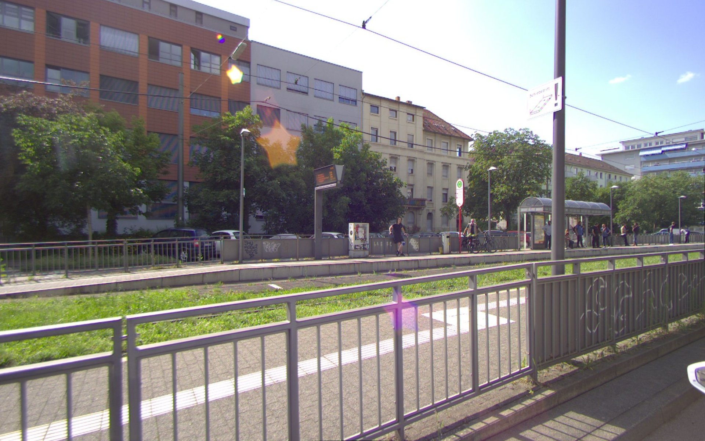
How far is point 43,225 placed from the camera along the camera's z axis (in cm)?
2068

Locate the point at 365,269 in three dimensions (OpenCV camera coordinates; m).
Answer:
(0.35, 1.58, 12.86)

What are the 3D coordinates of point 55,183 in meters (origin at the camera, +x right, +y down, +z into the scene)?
(-15.48, -1.97, 18.69)

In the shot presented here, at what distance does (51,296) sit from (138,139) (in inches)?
685

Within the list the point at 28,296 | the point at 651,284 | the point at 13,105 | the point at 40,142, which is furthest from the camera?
the point at 13,105

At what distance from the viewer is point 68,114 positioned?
18452 millimetres

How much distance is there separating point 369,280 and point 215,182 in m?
18.0

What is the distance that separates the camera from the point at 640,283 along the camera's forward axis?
417 cm

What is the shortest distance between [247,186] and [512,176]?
1215 inches

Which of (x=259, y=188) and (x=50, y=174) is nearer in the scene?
(x=50, y=174)

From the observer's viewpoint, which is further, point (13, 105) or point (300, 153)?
point (300, 153)

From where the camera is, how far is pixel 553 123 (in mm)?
3461

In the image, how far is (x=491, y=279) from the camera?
33.3 ft

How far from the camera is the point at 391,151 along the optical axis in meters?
48.7

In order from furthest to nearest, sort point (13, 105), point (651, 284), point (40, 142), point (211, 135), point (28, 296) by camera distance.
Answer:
point (211, 135) → point (13, 105) → point (40, 142) → point (28, 296) → point (651, 284)

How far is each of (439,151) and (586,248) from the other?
34393 mm

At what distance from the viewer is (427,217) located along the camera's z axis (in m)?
53.5

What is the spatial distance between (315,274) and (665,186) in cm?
7039

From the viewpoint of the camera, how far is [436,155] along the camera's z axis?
53.9m

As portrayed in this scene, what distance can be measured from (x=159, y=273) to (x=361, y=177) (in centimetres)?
2035

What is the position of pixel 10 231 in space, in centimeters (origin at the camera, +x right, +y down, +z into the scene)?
(-1885, 45, 1980)

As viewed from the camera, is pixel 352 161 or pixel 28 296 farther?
pixel 352 161

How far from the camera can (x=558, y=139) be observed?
11.4 ft
